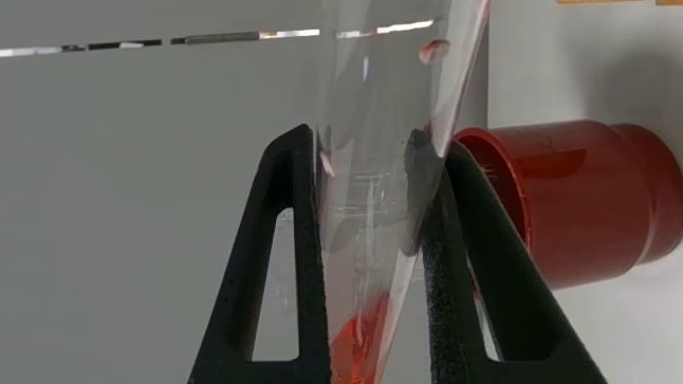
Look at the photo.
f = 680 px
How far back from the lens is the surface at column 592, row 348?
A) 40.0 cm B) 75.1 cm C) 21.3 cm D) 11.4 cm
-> A) 40.0 cm
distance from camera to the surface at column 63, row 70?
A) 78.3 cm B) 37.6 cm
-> B) 37.6 cm
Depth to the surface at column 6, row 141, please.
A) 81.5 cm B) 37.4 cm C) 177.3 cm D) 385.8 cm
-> B) 37.4 cm
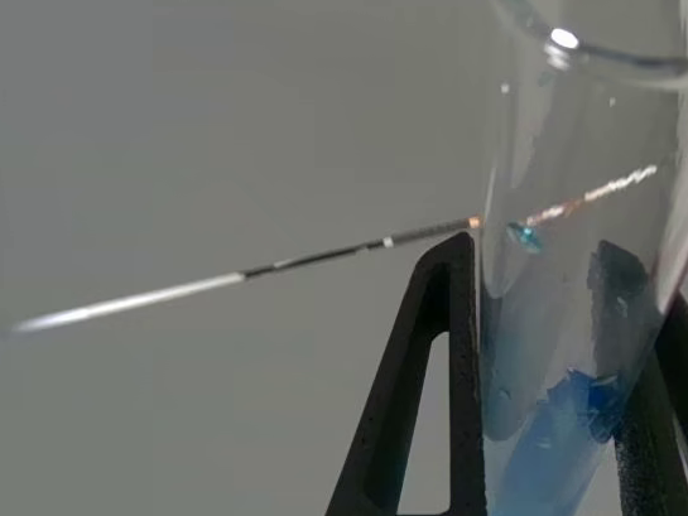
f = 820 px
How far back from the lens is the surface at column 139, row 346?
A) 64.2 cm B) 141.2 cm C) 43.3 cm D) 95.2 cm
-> C) 43.3 cm
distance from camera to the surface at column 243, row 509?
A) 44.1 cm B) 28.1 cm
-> A) 44.1 cm
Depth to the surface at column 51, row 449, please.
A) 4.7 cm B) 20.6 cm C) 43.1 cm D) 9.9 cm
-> C) 43.1 cm
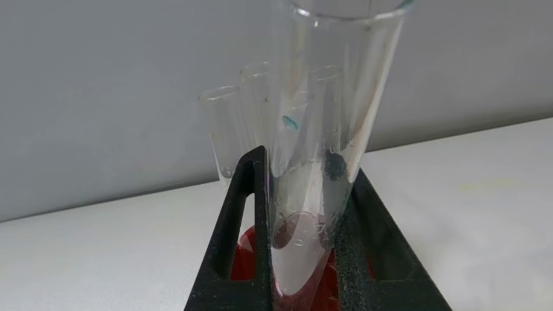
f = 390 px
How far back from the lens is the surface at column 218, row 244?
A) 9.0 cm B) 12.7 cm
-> A) 9.0 cm
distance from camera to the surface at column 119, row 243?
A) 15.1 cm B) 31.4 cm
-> B) 31.4 cm
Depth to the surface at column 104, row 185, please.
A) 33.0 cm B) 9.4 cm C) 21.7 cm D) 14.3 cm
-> A) 33.0 cm
